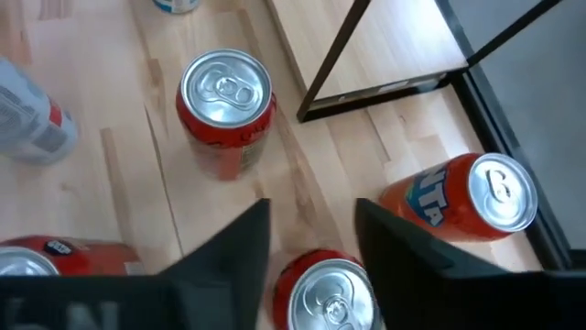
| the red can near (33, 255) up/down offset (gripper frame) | 0.03 m down |
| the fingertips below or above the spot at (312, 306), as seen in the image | above |
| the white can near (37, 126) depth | 0.22 m |
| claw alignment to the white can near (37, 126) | 0.20 m left / 0.00 m up |
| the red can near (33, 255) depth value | 0.14 m |
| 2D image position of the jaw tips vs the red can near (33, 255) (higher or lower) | higher |
